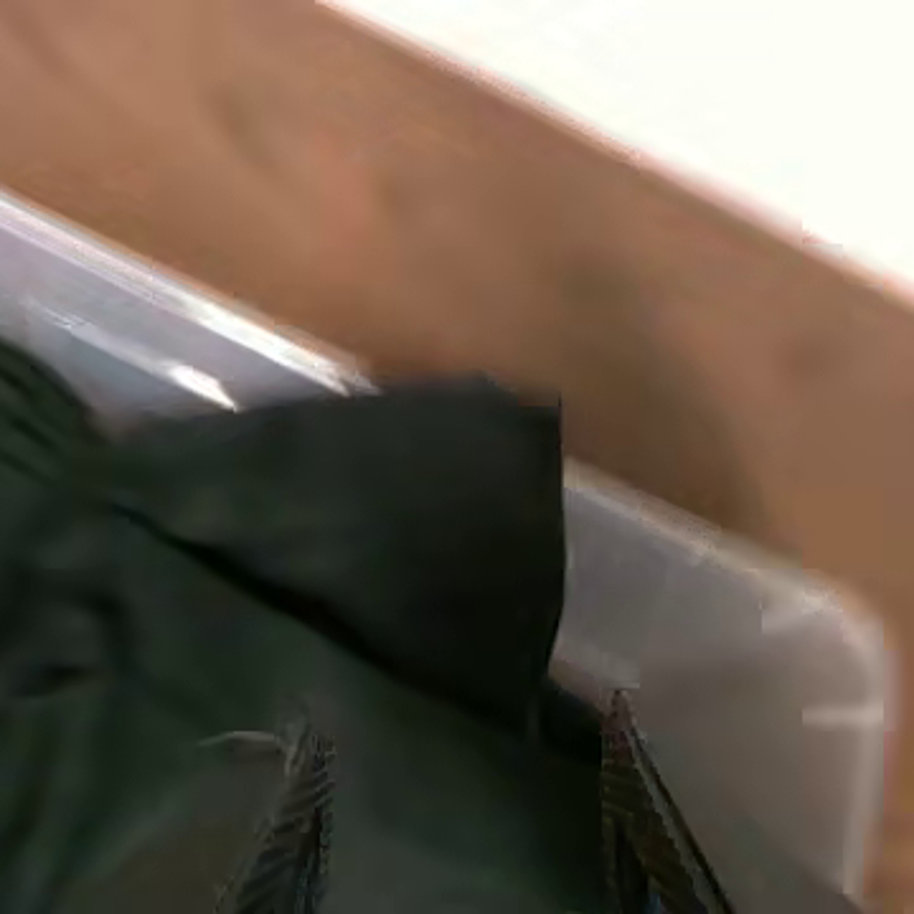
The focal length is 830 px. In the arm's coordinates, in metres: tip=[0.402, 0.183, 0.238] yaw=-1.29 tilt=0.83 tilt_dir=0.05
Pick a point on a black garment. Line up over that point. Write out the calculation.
Black garment: at (46, 722)
Where the gripper would land: (311, 770)
Error right in the picture ≈ -0.073 m
Error up in the picture ≈ 0.009 m
Picture right, in the arm's axes = (cos(yaw), sin(yaw)) = (cos(-1.29), sin(-1.29)) = (0.277, -0.961)
Picture up, in the arm's axes = (-sin(yaw), cos(yaw)) = (0.961, 0.277)
Move = error right × picture right + error up × picture up = -0.073 × (0.277, -0.961) + 0.009 × (0.961, 0.277) = (-0.012, 0.073) m
Target = tip + move = (0.402, 0.183) + (-0.012, 0.073) = (0.390, 0.256) m
Length of the move = √((-0.012)² + 0.073²) = 0.074 m
Lined up before moving (within 0.02 m)? 0.074 ≥ 0.02, so no
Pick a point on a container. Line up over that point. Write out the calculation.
Container: at (750, 651)
Where the gripper would land: (311, 770)
Error right in the picture ≈ 0.144 m
Error up in the picture ≈ 0.042 m
Picture right, in the arm's axes = (cos(yaw), sin(yaw)) = (cos(-1.29), sin(-1.29)) = (0.277, -0.961)
Picture up, in the arm's axes = (-sin(yaw), cos(yaw)) = (0.961, 0.277)
Move = error right × picture right + error up × picture up = 0.144 × (0.277, -0.961) + 0.042 × (0.961, 0.277) = (0.080, -0.127) m
Target = tip + move = (0.402, 0.183) + (0.080, -0.127) = (0.482, 0.056) m
Length of the move = √(0.080² + (-0.127)²) = 0.150 m
Lined up before moving (within 0.02 m)? 0.150 ≥ 0.02, so no
